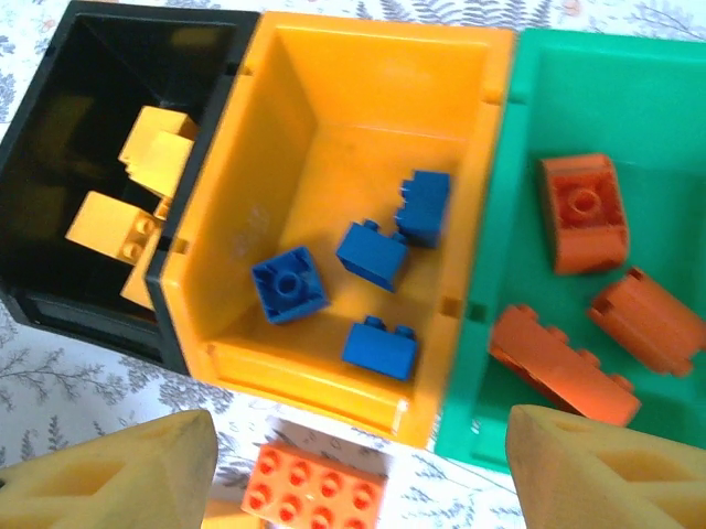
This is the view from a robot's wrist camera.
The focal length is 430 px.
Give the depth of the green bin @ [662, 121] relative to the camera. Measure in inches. 7.6 inches
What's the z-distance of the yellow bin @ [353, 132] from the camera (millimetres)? 267 millimetres
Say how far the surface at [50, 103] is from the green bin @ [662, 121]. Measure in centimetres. 30.8 centimetres
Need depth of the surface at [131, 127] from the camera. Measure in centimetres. 28.5 centimetres
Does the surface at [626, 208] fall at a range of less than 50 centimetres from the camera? yep
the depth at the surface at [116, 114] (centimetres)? 27.1 centimetres
